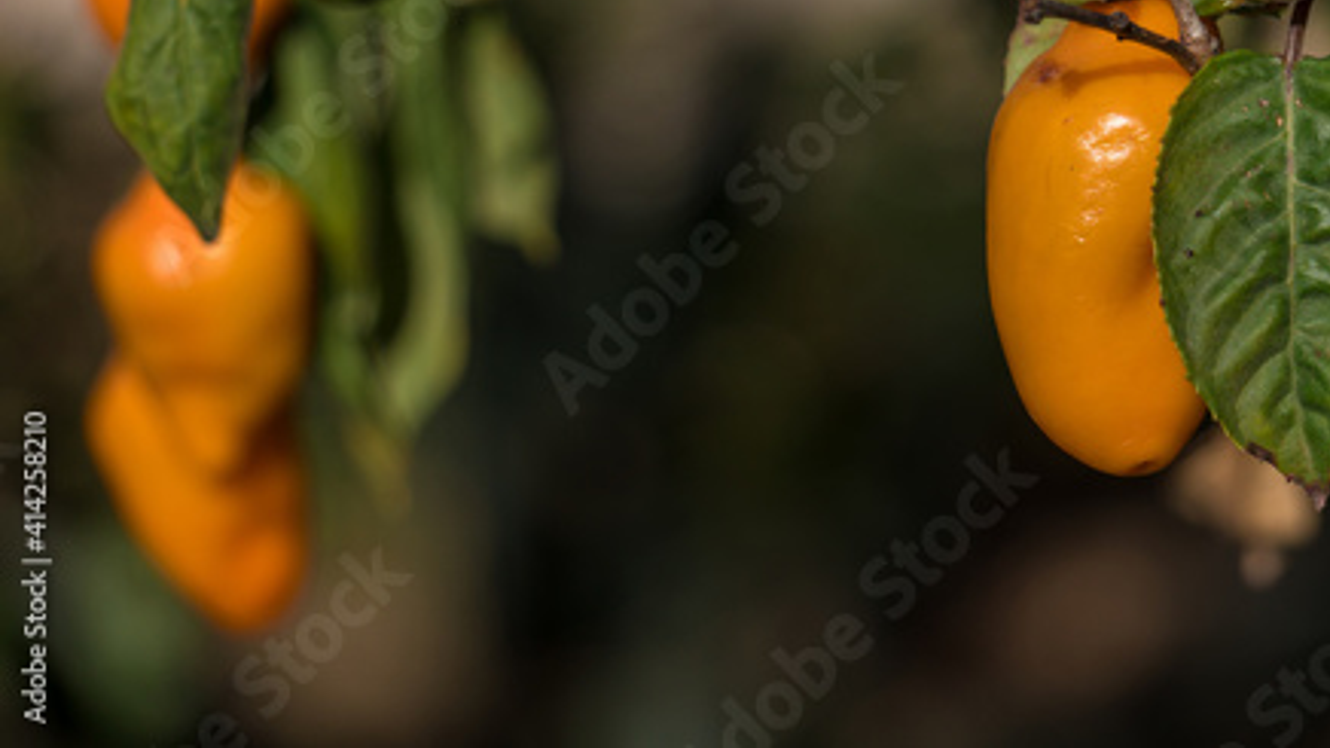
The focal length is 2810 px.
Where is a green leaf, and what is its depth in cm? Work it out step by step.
Location: (1285, 251)
Endpoints: (1270, 56), (1301, 483)
Size in the image = √((1301 − 1270)² + (483 − 56)²) = 428 px
Actual size ≈ 5.4 cm
Distance = focal length × actual size / size in the image = 2810 × 5.4 / 428 = 35.5 cm
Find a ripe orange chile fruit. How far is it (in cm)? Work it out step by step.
Location: (1090, 248)
Endpoints: (1078, 29), (1096, 468)
Size in the image = √((1096 − 1078)² + (468 − 29)²) = 439 px
Actual size ≈ 5.7 cm
Distance = focal length × actual size / size in the image = 2810 × 5.7 / 439 = 36.5 cm
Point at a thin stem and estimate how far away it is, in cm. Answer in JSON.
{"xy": [1096, 19], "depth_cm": 35.7}
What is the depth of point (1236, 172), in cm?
35.5
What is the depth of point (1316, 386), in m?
0.353
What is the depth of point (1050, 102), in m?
0.366
